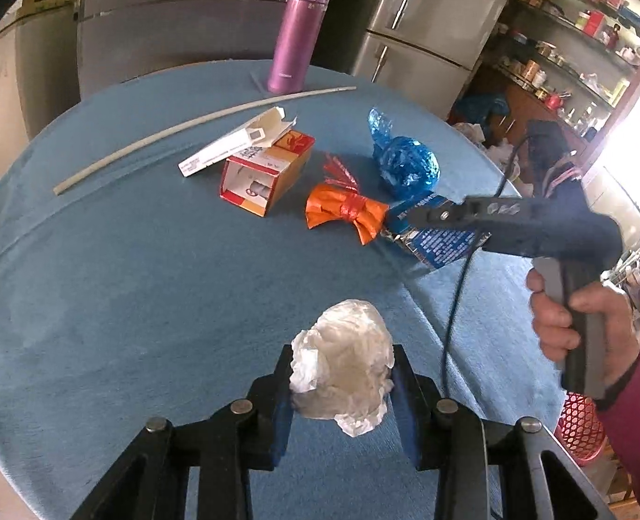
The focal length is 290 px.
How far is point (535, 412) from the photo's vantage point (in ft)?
0.586

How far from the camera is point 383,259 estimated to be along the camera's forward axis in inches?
9.59

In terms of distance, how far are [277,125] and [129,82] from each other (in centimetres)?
46.0

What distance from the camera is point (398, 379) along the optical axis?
9.4cm

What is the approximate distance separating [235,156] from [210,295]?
0.342ft

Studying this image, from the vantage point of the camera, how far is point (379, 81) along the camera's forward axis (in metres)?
0.794

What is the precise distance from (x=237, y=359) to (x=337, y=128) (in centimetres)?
33.8

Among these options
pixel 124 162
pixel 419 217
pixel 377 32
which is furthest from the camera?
pixel 377 32

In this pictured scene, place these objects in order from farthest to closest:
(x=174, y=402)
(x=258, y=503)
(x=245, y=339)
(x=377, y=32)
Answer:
(x=377, y=32) → (x=245, y=339) → (x=174, y=402) → (x=258, y=503)

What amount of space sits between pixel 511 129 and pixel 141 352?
173.9 centimetres

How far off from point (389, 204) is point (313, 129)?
0.159m

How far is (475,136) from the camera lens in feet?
3.753

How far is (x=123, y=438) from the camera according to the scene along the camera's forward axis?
0.370ft

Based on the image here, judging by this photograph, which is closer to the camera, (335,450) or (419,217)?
(335,450)

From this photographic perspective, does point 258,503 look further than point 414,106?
No

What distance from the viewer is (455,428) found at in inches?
2.48

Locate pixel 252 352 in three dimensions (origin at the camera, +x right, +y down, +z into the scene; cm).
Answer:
(-4.3, 5.7, 16.9)

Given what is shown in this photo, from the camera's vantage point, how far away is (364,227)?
232 mm

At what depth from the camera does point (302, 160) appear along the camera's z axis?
0.821ft

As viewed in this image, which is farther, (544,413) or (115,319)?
(544,413)

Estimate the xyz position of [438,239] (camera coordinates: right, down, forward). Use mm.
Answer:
(96, -18, 220)

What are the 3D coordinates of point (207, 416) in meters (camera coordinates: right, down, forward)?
(-0.066, 0.088, 0.138)

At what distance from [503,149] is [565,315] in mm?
1460
